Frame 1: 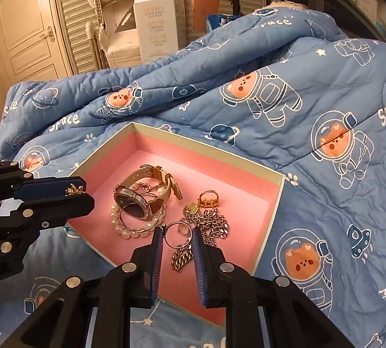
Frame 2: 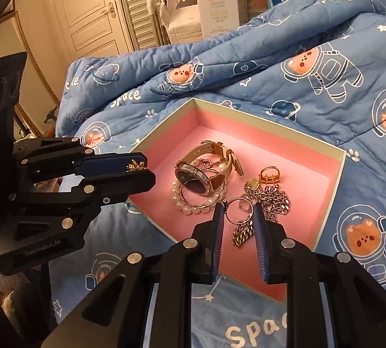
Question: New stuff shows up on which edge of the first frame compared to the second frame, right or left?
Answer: Right

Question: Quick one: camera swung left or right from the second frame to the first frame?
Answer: Right

